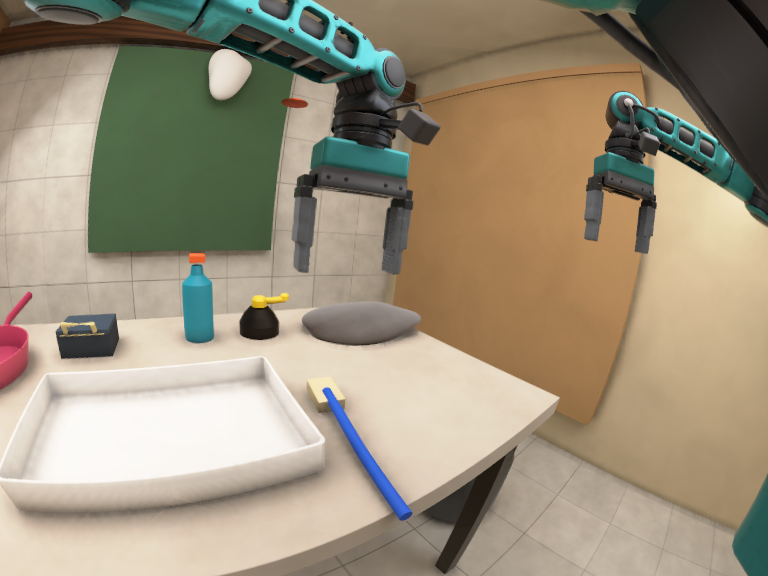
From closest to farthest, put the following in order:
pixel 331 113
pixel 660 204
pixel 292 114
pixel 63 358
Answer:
pixel 63 358
pixel 660 204
pixel 292 114
pixel 331 113

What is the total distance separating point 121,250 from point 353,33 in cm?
171.5

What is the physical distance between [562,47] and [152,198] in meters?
2.379

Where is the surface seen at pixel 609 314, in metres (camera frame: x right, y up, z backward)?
(0.969, -0.114, -1.089)

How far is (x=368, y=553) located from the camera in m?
0.757

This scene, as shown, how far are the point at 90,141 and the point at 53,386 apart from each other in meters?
1.616

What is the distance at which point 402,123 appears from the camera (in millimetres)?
236

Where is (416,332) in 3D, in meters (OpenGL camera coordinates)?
(0.091, -0.124, -0.858)

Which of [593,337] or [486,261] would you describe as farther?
[486,261]

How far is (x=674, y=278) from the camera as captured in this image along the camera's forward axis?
0.906m

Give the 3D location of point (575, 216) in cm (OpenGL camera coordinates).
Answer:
(86.6, 32.3, -119.7)

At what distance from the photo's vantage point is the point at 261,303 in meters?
0.687

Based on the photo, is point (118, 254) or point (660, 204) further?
point (118, 254)

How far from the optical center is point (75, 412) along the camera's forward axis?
0.267 metres

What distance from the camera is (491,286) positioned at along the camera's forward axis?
1599mm

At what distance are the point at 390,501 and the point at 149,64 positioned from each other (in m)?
2.075

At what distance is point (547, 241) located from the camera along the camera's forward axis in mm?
1324

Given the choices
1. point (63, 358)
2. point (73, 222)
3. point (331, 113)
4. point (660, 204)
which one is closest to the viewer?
point (63, 358)

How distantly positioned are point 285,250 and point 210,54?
1.342 m

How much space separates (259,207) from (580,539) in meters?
2.272

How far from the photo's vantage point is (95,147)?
1.001 metres

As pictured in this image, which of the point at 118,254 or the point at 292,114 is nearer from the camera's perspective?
the point at 118,254

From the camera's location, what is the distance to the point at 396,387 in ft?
1.805
